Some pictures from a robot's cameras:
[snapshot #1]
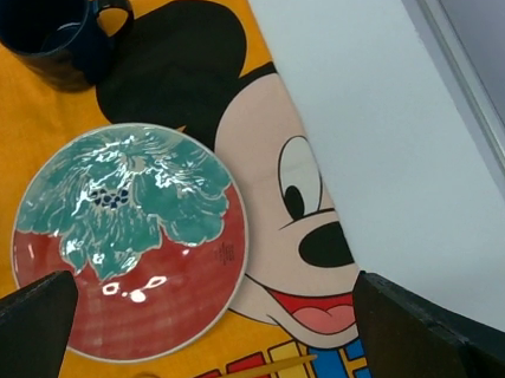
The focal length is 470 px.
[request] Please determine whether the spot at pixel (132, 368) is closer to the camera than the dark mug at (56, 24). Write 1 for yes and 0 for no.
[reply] 1
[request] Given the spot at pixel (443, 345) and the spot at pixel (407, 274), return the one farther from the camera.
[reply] The spot at pixel (407, 274).
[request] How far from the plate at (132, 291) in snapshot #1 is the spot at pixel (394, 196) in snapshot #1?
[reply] Around 255 mm.
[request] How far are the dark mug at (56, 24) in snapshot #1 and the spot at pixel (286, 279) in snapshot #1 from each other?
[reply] Around 347 mm.
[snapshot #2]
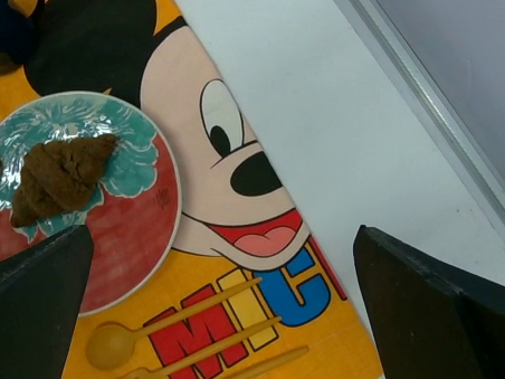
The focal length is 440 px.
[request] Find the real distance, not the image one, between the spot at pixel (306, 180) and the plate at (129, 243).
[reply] Around 181 mm.
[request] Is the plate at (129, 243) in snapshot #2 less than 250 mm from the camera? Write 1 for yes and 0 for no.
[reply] 0
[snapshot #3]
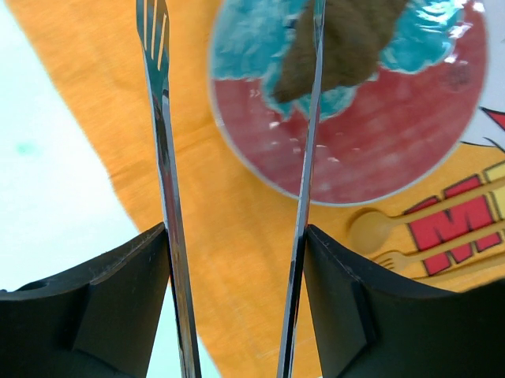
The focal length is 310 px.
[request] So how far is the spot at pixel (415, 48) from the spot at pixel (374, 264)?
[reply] Around 229 mm.
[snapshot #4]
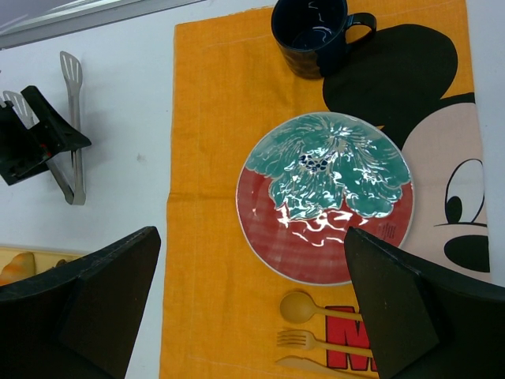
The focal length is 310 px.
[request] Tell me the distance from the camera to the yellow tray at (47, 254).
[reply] Around 534 mm.
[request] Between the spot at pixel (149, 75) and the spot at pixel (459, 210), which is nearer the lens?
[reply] The spot at pixel (459, 210).
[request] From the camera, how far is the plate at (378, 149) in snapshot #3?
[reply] Around 263 mm.
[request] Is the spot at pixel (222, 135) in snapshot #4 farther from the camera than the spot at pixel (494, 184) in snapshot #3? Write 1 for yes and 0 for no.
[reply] 1
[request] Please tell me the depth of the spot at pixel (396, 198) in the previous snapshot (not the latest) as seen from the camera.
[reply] Around 281 mm.
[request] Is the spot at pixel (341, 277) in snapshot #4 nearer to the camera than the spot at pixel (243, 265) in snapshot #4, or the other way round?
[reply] The spot at pixel (341, 277) in snapshot #4.
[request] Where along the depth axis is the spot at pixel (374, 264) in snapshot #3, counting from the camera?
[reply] Around 93 mm.
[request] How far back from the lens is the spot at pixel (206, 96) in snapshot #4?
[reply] Around 483 mm.
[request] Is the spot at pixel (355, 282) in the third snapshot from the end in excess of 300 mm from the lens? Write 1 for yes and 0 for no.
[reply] 1
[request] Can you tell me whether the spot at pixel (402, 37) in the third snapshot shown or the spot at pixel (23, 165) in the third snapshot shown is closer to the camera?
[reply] The spot at pixel (402, 37) in the third snapshot shown.
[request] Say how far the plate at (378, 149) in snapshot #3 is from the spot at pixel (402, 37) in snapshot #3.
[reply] Around 91 mm.
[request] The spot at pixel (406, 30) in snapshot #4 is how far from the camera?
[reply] Around 405 mm.
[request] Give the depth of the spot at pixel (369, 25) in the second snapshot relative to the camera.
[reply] Around 472 mm.
